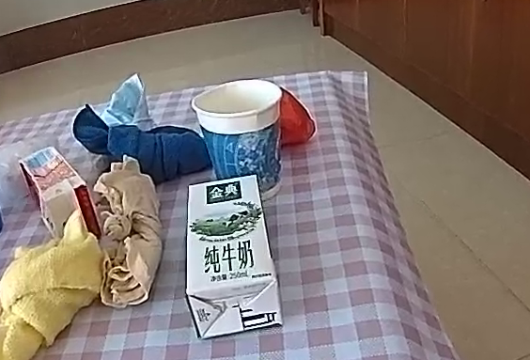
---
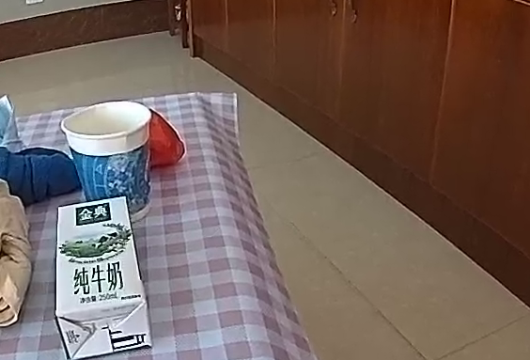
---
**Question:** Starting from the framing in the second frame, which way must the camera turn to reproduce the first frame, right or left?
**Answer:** left

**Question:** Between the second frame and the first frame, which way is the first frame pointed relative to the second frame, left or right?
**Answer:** left

